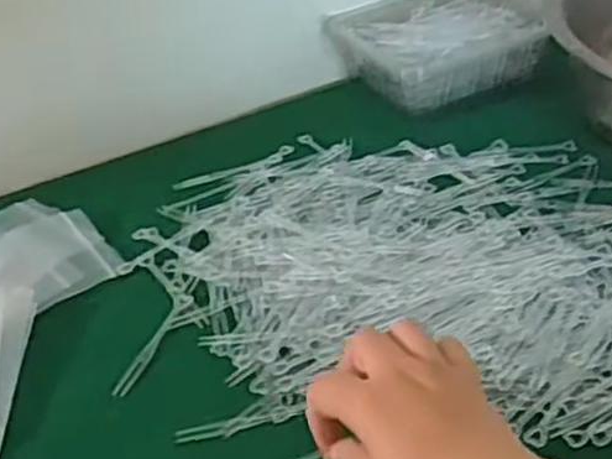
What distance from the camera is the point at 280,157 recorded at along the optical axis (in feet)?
2.264

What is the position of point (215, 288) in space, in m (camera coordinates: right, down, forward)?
(-0.058, 0.038, 0.571)

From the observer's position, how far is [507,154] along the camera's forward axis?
0.669 meters

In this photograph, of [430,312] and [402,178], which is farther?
[402,178]

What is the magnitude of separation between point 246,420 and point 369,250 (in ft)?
0.483

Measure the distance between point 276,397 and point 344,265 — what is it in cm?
10.7

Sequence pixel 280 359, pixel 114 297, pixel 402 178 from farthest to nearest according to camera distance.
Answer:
1. pixel 402 178
2. pixel 114 297
3. pixel 280 359

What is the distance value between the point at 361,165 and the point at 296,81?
382mm

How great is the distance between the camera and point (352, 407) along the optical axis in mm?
415

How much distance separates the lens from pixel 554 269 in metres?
0.548

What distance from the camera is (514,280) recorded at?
1.787ft

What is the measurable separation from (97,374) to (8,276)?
106mm

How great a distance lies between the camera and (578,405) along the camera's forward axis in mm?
477

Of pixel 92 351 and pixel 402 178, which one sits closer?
pixel 92 351

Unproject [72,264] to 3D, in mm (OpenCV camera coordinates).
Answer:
(-157, 23, 598)

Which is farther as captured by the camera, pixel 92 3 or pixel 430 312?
pixel 92 3

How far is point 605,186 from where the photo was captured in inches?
24.98

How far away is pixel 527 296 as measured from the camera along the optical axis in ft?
1.747

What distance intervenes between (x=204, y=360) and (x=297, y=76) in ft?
1.850

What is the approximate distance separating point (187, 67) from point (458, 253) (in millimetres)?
556

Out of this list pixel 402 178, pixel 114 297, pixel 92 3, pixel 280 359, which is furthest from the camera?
pixel 92 3

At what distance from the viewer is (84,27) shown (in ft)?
3.297

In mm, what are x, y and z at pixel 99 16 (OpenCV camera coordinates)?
(-232, -239, 1006)
